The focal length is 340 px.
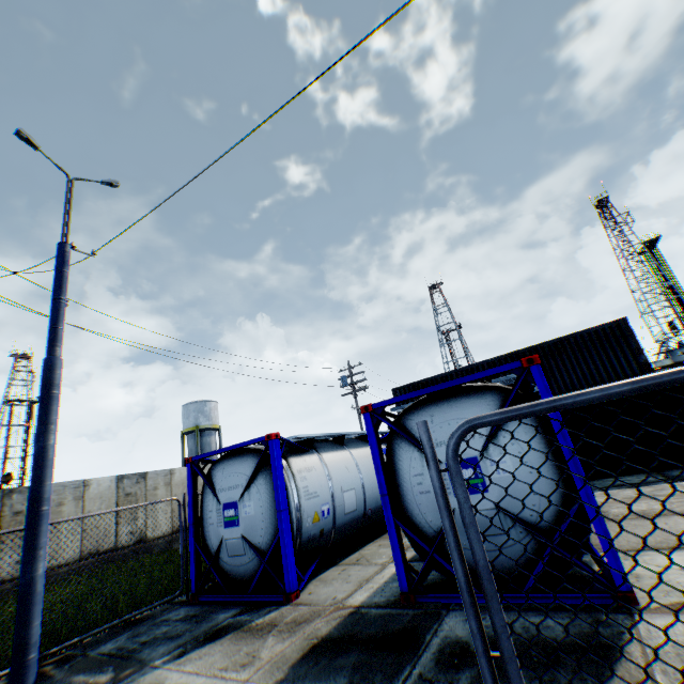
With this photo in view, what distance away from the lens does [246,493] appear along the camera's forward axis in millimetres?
7328

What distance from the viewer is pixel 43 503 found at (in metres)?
5.71

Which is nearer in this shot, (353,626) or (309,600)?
(353,626)

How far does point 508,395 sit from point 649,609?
8.70ft

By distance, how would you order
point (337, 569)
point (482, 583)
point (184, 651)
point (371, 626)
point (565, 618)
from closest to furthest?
1. point (482, 583)
2. point (565, 618)
3. point (371, 626)
4. point (184, 651)
5. point (337, 569)

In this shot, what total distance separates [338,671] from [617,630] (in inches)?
116

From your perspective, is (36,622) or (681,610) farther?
(36,622)

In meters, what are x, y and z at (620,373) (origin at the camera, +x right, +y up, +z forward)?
(12.73, -1.44, 15.64)

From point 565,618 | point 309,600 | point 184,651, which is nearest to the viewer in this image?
point 565,618

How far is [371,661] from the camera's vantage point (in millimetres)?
3844

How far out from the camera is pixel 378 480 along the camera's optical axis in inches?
227

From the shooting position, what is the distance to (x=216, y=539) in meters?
7.54

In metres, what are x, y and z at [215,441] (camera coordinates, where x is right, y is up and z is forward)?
(-15.06, -11.88, 40.66)

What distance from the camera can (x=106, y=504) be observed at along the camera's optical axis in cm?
1427

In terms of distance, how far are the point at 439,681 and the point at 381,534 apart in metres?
7.25

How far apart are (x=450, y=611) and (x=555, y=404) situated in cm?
455

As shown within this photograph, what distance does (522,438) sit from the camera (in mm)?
4879

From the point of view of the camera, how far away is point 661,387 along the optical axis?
1.38 meters

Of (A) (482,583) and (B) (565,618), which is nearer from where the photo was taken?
(A) (482,583)

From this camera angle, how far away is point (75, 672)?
5.12 meters

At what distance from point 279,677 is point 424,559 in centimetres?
254

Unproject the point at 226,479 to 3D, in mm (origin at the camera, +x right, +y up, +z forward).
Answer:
(-2637, -3123, 7777)

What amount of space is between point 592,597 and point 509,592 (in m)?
0.95
